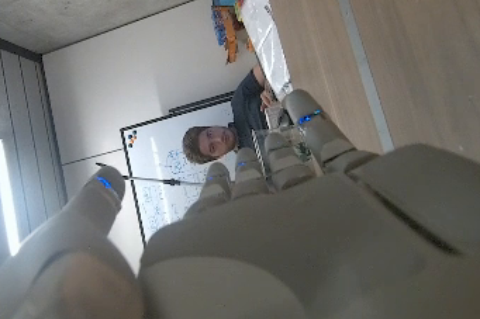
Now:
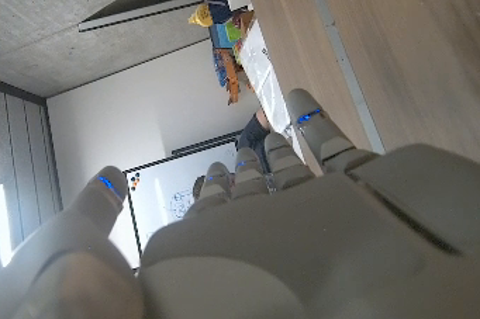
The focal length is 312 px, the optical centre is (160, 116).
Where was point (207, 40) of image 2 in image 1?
out of view
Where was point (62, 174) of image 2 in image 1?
[60, 132]
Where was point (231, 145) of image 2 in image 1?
[227, 104]
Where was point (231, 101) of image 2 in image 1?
[229, 61]
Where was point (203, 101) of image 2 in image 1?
[200, 60]
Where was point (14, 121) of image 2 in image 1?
[10, 78]
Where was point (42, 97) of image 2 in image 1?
[38, 54]
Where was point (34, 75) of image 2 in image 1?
[29, 30]
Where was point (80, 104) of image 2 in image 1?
[77, 61]
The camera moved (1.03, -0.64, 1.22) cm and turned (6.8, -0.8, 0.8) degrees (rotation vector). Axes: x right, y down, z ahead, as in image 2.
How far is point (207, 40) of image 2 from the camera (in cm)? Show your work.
Match in image 1: out of view, so can't triangulate
Depth ≈ 247.1 cm
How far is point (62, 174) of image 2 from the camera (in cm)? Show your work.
Match in image 1: (60, 132)
Lens distortion: small
With the camera's turn undone = (60, 132) rotated by (-6.8, 0.8, -0.8) degrees = (64, 171)
Parallax in y = 171 − 174 = -3 px, too small to triangulate
Depth ≈ 255.9 cm
